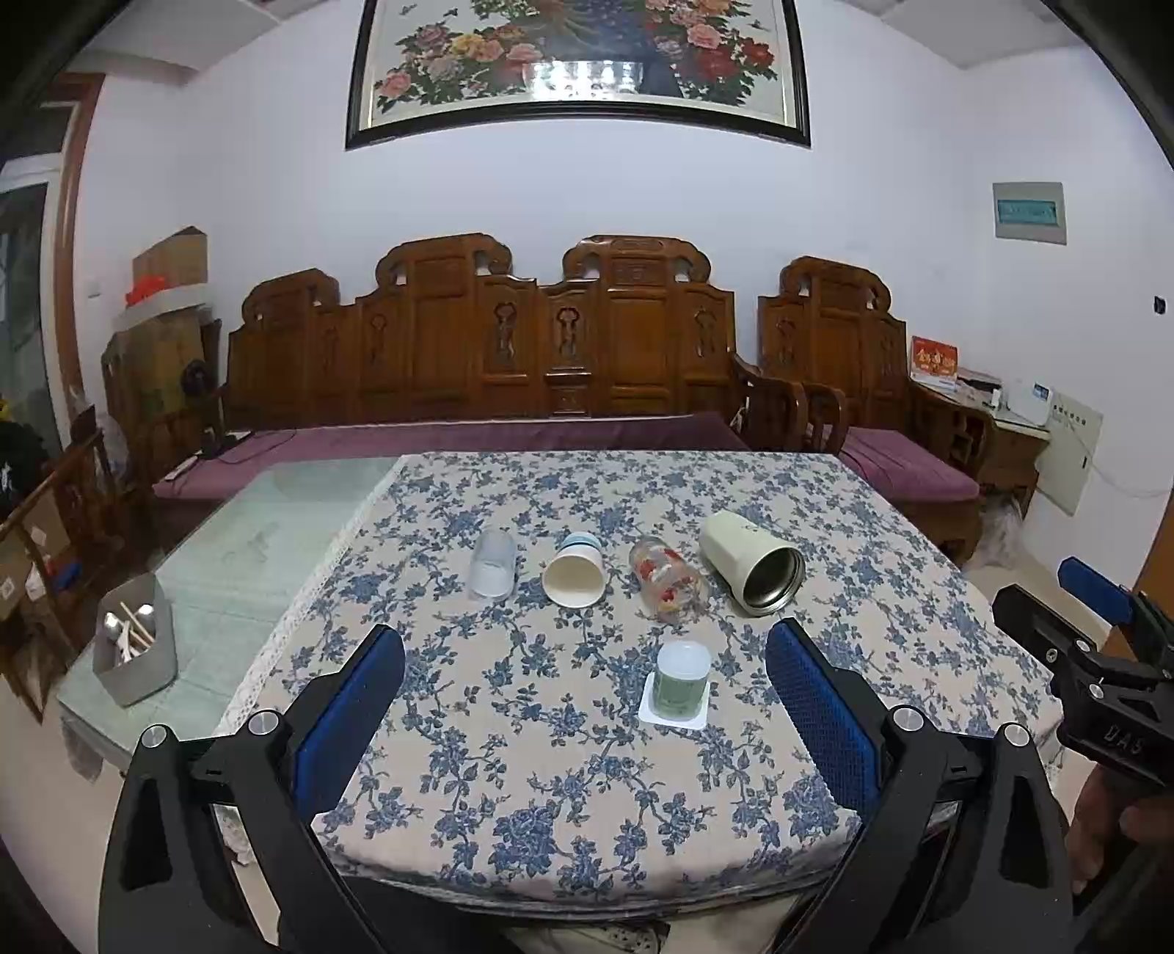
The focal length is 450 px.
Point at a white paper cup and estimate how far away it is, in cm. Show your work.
Location: (575, 571)
Endpoints: (544, 570), (606, 570)
Size in pixels = 606 - 544 = 62 px
True size ≈ 7.0 cm
Distance from the camera = focal length × true size / size in pixels = 450 × 7.0 / 62 = 50.8 cm
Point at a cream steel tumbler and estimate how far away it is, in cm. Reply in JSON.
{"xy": [750, 561], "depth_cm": 46.5}
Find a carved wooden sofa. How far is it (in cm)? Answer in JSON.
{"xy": [513, 351], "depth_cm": 150.8}
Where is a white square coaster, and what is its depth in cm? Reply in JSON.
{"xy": [675, 723], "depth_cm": 36.7}
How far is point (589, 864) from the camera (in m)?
0.248
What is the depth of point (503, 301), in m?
1.465
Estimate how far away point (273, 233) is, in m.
1.323
